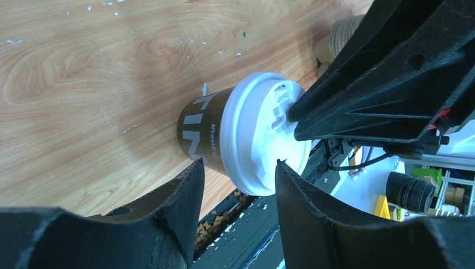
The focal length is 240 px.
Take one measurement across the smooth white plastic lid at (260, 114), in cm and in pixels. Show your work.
Physical size ≈ 8.2 cm
Edges: (255, 72), (272, 194)
Size in pixels = √((272 − 255)² + (194 − 72)²) = 123 px
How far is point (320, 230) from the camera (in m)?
0.068
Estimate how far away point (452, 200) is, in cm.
395.2
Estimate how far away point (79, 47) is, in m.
0.172
